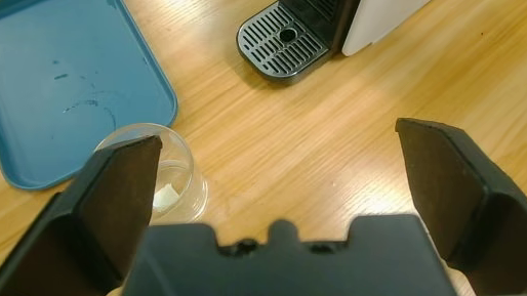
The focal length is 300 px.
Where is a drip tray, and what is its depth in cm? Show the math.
Pixel: (275, 41)
Edge pixels: (251, 18), (304, 68)
Size in the image = √((304 - 251)² + (68 - 18)²) = 73 px
Real size ≈ 8.1 cm
Depth = focal length · real size / size in the image = 300 · 8.1 / 73 = 33.3 cm
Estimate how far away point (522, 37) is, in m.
0.37
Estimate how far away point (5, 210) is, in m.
0.28
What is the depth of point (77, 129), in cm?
30.3
